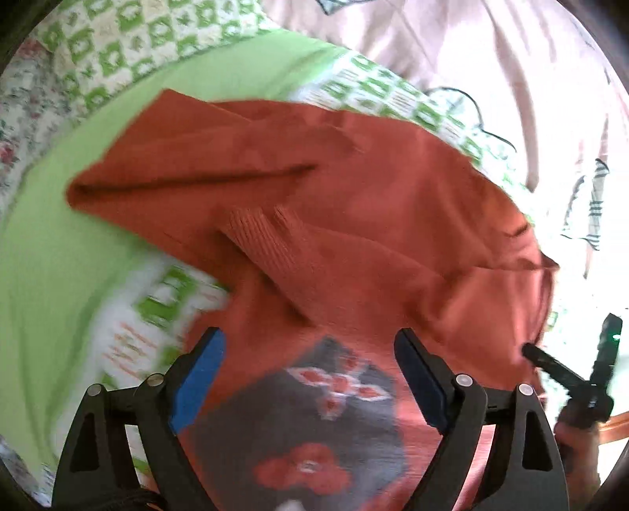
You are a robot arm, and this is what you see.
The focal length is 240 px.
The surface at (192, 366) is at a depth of 7.1 cm.
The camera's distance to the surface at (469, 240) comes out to 24.5 cm.
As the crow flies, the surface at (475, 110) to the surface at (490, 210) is 18.3 cm.
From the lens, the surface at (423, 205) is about 24.0 cm away.
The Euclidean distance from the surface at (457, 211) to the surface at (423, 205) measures 5.5 cm.
